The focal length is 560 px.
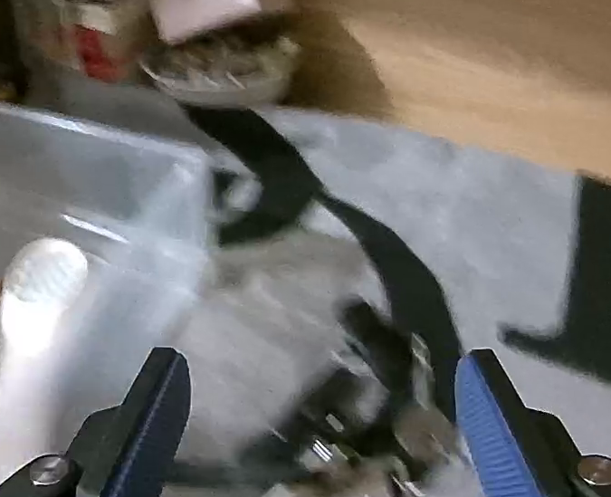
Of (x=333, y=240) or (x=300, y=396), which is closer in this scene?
(x=300, y=396)

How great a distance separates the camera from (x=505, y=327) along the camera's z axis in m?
0.257

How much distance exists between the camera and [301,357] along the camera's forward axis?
0.246 meters

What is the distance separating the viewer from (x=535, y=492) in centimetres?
7.1

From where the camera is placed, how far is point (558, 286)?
10.78 inches

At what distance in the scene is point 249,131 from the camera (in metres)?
0.346

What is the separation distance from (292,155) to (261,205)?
0.156 ft

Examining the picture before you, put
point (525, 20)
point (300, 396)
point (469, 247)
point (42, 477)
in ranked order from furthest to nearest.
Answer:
point (525, 20) → point (469, 247) → point (300, 396) → point (42, 477)

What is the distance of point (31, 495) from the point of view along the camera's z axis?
68 mm

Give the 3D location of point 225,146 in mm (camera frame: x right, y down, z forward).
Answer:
(-50, -64, 343)

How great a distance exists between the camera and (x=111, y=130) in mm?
233

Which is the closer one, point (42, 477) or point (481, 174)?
point (42, 477)

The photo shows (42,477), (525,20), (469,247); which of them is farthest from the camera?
(525,20)

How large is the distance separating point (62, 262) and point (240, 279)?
88 millimetres

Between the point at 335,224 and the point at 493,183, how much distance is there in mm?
105

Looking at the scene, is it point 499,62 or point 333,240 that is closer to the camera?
point 333,240

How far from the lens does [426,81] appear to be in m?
0.387

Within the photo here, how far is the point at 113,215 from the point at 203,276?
5.6cm

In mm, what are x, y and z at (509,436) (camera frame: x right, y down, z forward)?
(33, 31, 85)

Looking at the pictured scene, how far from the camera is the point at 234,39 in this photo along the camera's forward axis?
1.144 ft

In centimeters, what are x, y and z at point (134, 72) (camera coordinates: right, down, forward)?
(-11.8, -11.9, 35.8)

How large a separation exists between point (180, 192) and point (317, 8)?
22.4 cm

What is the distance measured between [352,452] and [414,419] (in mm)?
31
